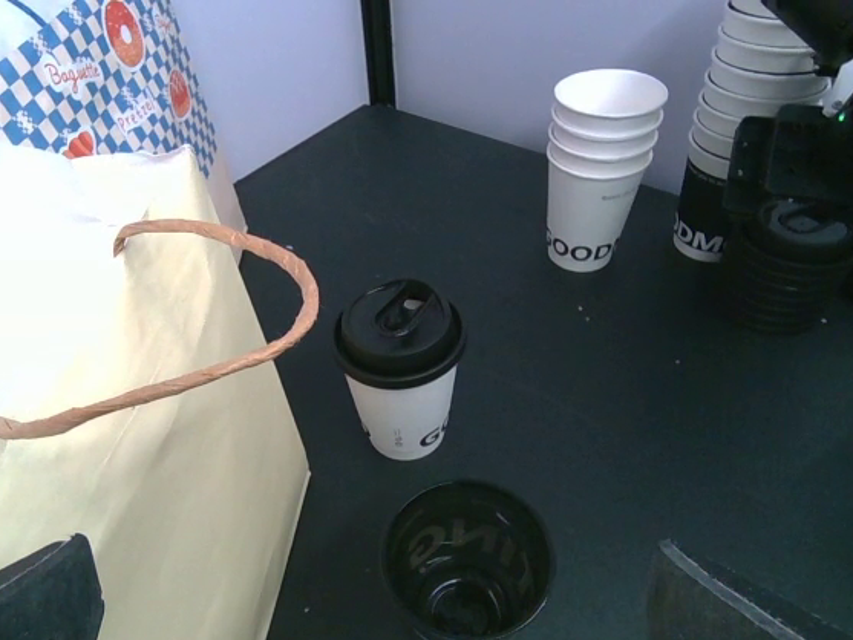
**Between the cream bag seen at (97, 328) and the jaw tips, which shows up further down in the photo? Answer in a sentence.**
The jaw tips are further down in the photo.

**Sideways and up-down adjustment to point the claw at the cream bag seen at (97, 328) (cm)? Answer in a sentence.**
Move 9.0 centimeters left and 0.0 centimeters up to align with the cream bag.

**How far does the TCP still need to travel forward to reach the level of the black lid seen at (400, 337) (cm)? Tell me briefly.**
Approx. 27.4 centimeters.

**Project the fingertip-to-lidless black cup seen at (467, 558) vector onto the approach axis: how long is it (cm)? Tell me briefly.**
21.9 centimeters.

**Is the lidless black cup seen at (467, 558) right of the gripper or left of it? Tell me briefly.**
Looks like right.

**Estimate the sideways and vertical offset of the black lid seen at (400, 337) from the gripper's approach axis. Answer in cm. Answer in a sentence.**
To center the black lid seen at (400, 337) on the tool axis, the gripper moves 1.4 centimeters right and 7.1 centimeters down.

